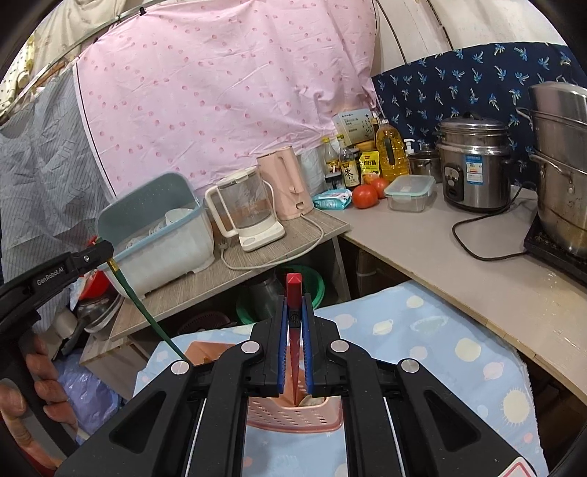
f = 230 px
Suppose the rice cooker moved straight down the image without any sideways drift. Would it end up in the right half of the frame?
yes
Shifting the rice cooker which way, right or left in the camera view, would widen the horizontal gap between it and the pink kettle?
right
